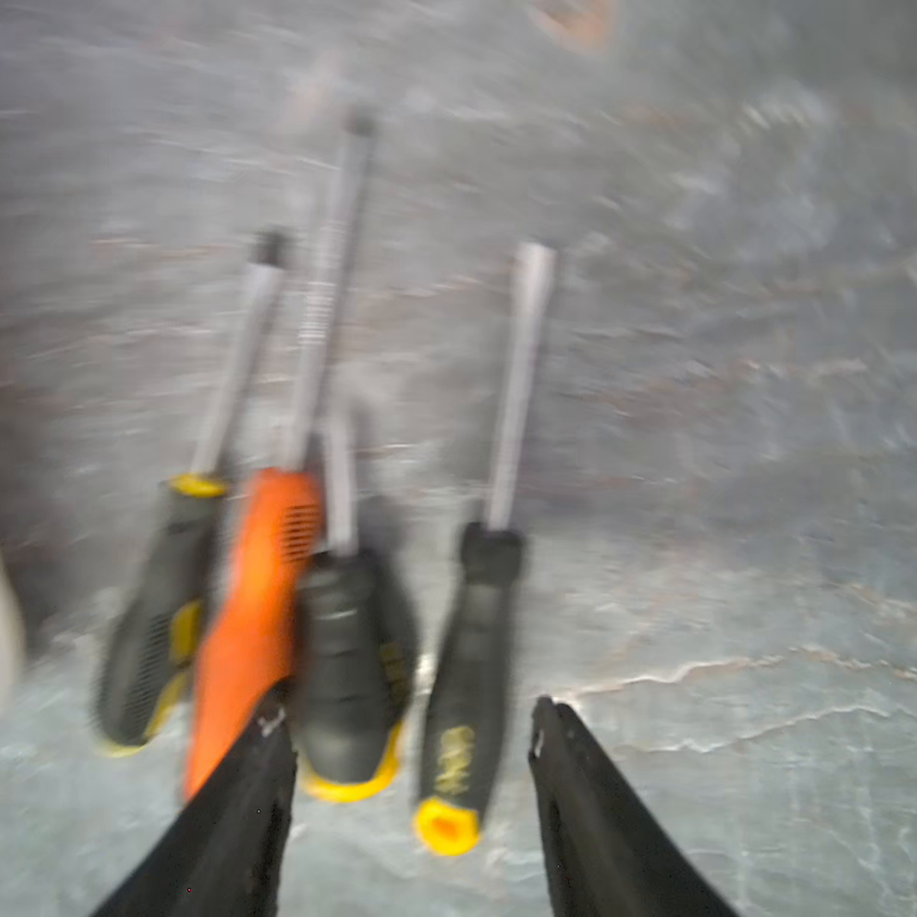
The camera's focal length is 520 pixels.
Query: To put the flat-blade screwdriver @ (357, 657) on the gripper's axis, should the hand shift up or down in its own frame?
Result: Move down.
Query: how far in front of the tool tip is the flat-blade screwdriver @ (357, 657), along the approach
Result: 4.0 centimeters in the pointing direction.
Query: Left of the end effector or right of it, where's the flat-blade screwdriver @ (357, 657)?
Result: Confirmed: left.
